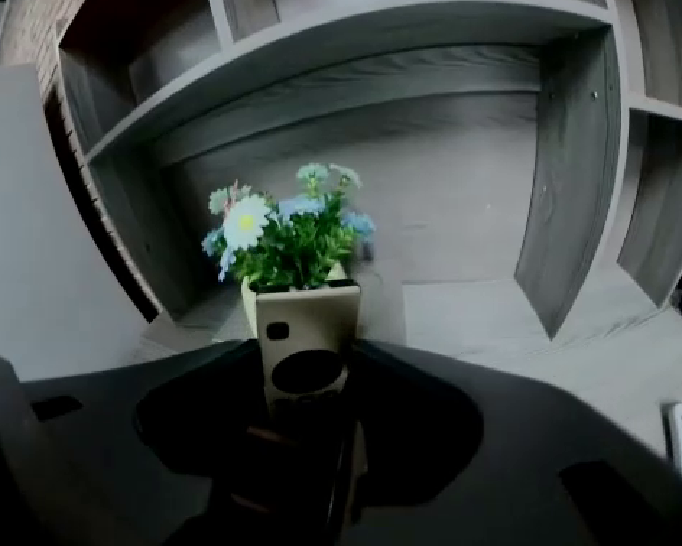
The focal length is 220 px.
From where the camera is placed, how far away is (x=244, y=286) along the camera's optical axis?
223mm

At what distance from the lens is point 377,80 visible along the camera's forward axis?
7.27 inches

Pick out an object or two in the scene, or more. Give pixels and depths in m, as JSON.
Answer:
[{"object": "slim remote", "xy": [299, 353], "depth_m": 0.103}]

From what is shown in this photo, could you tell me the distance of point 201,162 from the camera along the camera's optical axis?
0.937 ft

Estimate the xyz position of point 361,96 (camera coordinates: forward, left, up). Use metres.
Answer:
(0.198, -0.030, 0.194)

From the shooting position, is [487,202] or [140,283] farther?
[140,283]

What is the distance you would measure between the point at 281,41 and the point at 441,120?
0.204 metres

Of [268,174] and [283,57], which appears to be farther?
[268,174]

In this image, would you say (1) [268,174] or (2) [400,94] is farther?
(1) [268,174]

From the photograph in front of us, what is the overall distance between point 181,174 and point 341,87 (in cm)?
31.6

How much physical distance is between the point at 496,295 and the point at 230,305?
18.06 inches

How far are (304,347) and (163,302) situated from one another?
15.30 inches

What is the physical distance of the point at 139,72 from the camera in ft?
0.595

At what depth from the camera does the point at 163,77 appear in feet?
0.635

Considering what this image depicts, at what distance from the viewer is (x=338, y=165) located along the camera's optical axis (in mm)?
270

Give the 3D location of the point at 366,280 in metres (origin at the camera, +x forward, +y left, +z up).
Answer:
(0.325, -0.037, -0.012)

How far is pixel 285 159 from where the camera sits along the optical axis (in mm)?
273

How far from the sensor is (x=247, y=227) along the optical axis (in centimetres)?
12.3
